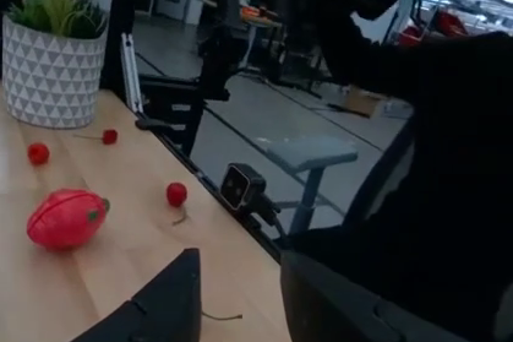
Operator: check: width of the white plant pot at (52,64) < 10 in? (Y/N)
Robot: Y
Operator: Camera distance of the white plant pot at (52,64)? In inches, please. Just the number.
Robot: 20.1
